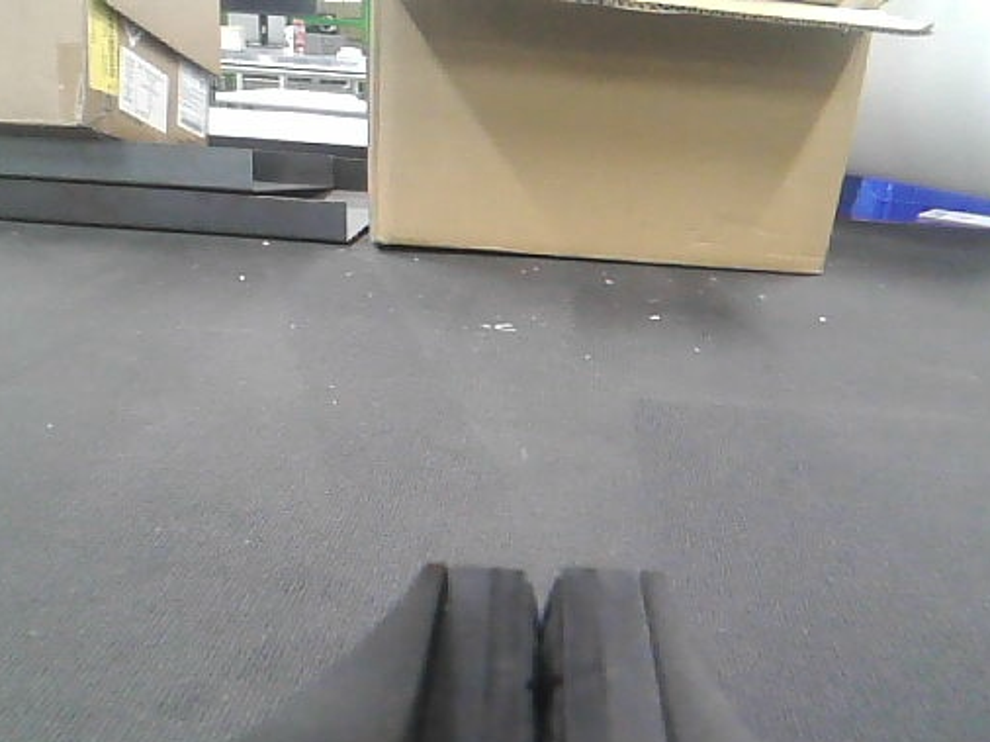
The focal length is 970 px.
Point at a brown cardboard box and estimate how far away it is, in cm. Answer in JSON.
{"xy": [675, 132], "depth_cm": 88.4}
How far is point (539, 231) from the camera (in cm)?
90.6
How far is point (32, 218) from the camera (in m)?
0.914
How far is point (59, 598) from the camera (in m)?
0.359
